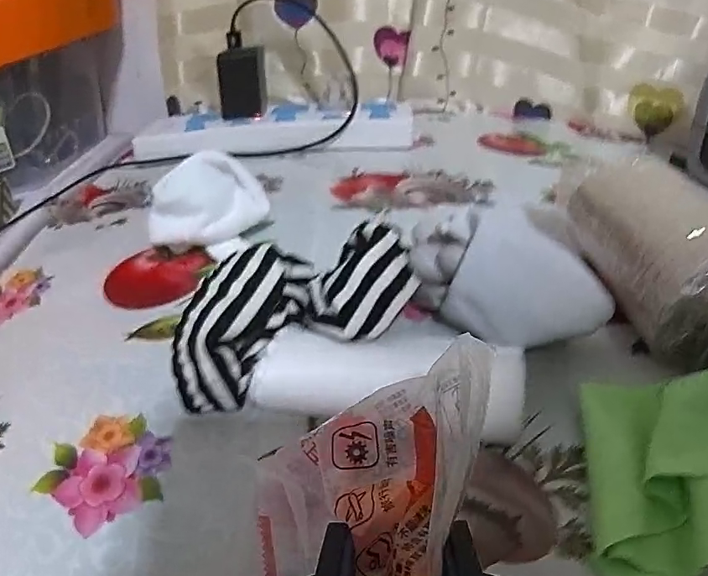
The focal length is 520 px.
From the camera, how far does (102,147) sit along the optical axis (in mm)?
543

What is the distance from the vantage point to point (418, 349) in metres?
0.194

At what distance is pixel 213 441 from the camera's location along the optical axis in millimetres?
182

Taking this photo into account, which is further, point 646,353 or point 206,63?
point 206,63

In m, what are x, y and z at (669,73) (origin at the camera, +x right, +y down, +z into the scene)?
(0.357, -0.278, 0.495)

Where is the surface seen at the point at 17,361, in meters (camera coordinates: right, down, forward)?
(-0.174, 0.027, 0.225)

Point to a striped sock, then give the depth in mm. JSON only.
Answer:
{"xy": [276, 314], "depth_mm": 200}

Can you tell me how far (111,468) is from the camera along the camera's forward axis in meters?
0.171

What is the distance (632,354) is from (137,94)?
23.32 inches

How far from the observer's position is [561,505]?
0.154 metres

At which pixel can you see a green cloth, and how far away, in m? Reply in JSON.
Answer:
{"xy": [679, 457], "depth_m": 0.137}

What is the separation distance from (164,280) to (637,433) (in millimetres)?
242

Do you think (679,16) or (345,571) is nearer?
(345,571)

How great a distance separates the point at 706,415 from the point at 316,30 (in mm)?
508

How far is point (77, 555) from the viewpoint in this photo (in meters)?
0.140

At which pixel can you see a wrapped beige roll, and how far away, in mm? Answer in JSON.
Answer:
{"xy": [670, 255], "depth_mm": 197}

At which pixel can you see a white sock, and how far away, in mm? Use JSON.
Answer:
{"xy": [209, 205], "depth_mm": 283}

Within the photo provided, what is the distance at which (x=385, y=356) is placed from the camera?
0.190 m

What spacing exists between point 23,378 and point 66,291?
0.072 meters

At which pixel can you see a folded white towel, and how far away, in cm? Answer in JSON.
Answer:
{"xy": [309, 373], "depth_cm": 18.6}

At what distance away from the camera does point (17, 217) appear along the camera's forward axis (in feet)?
1.268

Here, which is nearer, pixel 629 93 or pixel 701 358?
pixel 701 358
